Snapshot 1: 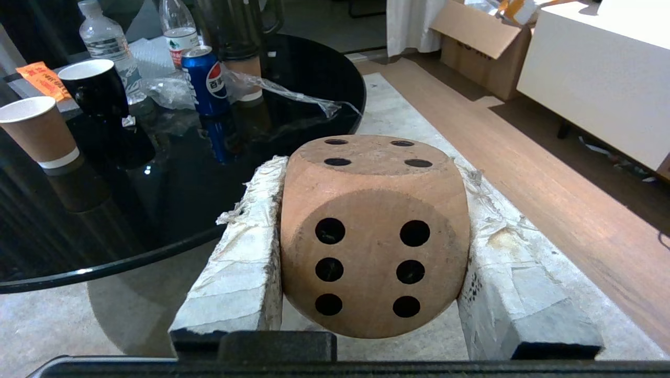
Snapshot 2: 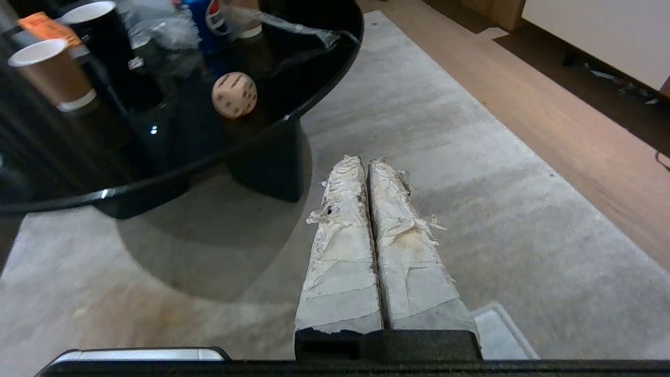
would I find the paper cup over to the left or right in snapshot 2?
left
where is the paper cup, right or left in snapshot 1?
left
